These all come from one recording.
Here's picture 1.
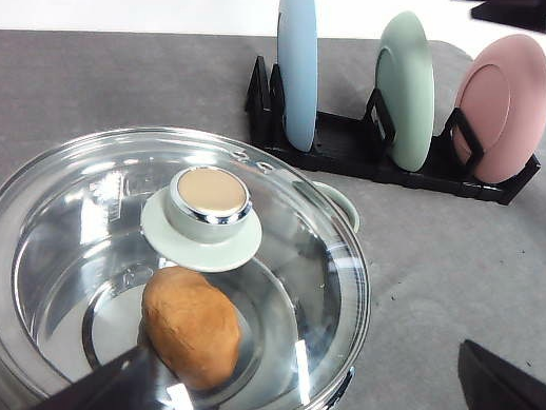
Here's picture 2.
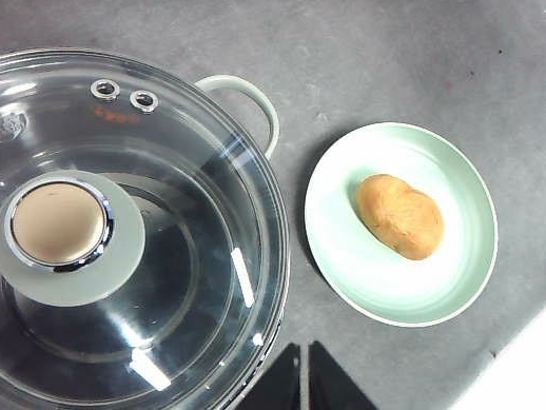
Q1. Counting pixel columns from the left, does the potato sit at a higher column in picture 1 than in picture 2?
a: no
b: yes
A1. a

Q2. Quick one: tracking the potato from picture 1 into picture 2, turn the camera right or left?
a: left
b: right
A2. b

